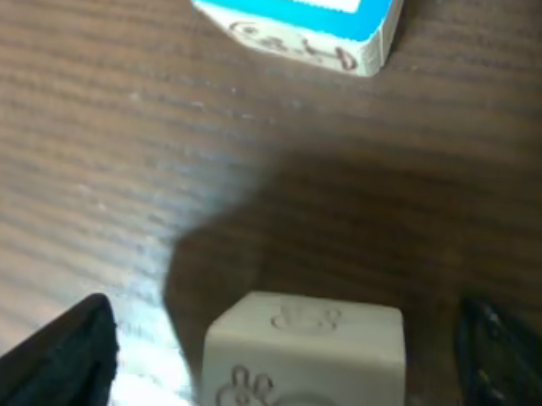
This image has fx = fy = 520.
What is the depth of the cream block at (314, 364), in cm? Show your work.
Actual span ~ 3.0 cm
Edges: (203, 364), (405, 364)
Span in the image = 405 - 203 = 202 px
Depth = focal length * actual span / span in the image = 520 * 3.0 / 202 = 7.7 cm
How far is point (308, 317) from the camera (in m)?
0.089
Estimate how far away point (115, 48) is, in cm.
11.7
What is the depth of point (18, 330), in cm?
11.9
